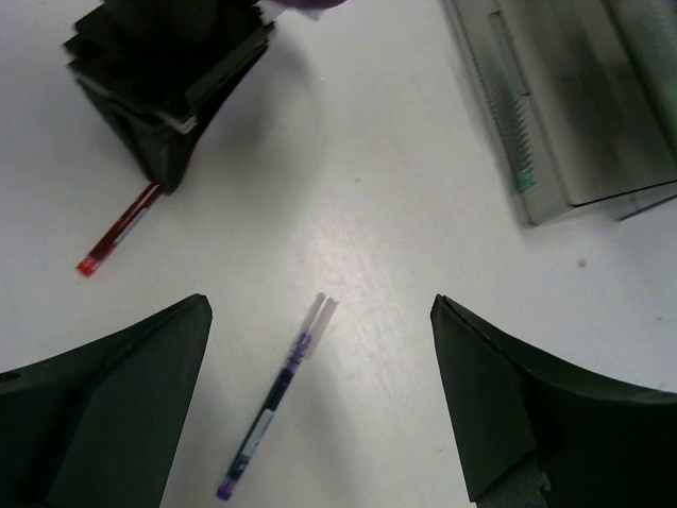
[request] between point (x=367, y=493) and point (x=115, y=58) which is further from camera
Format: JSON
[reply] {"value": "point (x=367, y=493)"}
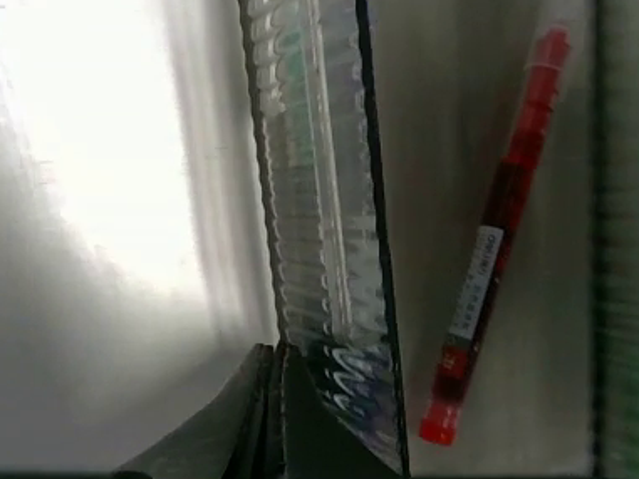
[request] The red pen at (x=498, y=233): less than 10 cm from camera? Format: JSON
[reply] {"value": false}
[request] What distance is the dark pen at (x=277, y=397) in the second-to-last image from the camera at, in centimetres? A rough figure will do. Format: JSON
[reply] {"value_cm": 27}
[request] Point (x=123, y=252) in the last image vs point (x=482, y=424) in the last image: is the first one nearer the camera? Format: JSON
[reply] {"value": true}
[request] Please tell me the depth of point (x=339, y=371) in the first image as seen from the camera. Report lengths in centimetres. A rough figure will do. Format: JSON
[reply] {"value_cm": 28}
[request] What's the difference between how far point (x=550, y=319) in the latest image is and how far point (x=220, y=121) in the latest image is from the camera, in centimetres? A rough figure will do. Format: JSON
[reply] {"value_cm": 5}
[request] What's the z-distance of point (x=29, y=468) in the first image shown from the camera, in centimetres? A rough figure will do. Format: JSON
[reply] {"value_cm": 6}
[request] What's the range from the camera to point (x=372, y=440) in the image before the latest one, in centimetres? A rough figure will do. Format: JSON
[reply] {"value_cm": 27}
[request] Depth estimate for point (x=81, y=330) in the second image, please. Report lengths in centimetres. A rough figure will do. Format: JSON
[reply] {"value_cm": 14}
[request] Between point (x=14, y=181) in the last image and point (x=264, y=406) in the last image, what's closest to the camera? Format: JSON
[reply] {"value": "point (x=264, y=406) in the last image"}
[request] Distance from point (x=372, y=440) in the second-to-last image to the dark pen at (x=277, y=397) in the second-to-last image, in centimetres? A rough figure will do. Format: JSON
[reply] {"value_cm": 7}
